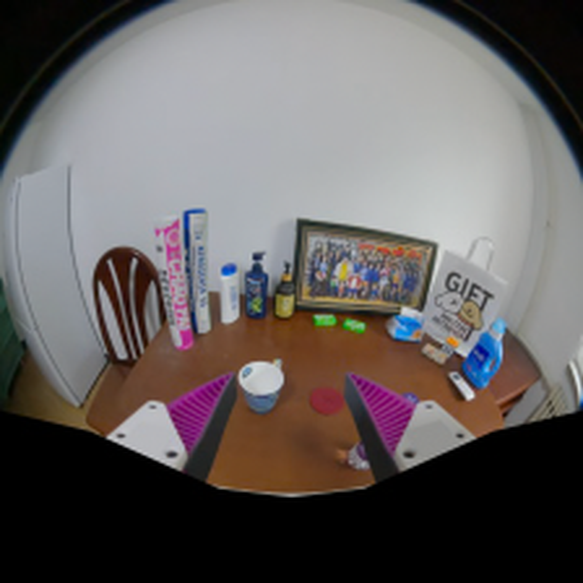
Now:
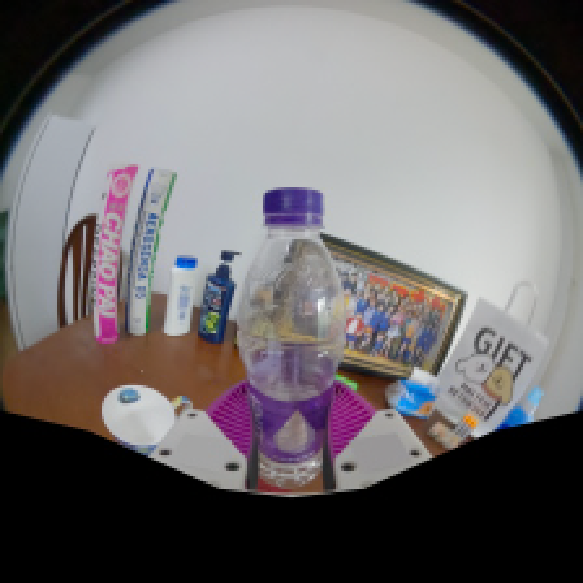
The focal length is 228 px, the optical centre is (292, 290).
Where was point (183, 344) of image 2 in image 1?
[237, 326]
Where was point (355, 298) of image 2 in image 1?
[351, 262]
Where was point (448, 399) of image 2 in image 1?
[433, 325]
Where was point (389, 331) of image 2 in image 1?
[380, 281]
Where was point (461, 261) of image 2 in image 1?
[431, 217]
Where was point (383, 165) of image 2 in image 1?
[357, 154]
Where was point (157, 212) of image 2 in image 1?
[202, 244]
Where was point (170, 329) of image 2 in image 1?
[226, 319]
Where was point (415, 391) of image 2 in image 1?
[406, 323]
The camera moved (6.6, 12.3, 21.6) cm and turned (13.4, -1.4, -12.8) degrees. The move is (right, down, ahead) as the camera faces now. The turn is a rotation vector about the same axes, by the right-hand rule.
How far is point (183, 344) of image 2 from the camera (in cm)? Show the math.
Same point in image 1: (237, 326)
Lens distortion: too large to triangulate
Depth ~ 50.3 cm
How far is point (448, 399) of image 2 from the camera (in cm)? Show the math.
Same point in image 1: (433, 325)
Lens distortion: too large to triangulate
Depth ~ 48.4 cm
